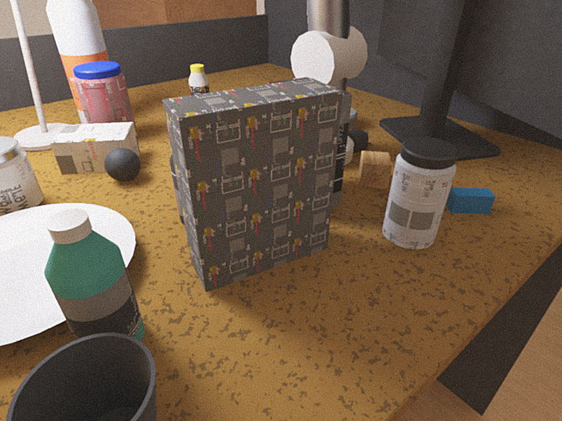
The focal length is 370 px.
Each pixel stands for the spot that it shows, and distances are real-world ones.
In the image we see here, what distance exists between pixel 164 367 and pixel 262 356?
3.61 inches

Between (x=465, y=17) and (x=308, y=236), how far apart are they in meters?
0.490

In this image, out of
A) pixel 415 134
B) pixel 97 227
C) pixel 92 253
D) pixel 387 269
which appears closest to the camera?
pixel 92 253

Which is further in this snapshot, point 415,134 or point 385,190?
point 415,134

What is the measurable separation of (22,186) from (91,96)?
0.234 meters

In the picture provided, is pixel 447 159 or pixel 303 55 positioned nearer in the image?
pixel 447 159

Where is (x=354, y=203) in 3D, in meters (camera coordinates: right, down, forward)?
(0.114, -0.010, 0.573)

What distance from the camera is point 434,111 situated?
2.385 ft

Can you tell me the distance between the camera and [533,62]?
53.5 centimetres

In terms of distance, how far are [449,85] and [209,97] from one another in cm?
53.4

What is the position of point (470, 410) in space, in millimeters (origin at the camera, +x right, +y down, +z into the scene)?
(602, 638, 1172)

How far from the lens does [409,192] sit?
1.429 feet

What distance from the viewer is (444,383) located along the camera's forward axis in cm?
123.5

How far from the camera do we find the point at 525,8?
1.763 ft

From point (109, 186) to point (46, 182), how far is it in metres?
0.111

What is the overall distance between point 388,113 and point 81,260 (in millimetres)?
802

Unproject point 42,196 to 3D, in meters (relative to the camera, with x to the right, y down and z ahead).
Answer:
(-0.368, -0.022, 0.568)

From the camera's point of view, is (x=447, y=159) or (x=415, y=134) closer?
(x=447, y=159)

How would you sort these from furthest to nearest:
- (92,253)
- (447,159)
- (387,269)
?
1. (387,269)
2. (447,159)
3. (92,253)

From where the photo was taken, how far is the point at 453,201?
546mm

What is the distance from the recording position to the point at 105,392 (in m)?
0.297

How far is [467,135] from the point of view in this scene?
30.51 inches

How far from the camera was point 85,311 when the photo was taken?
0.306 m
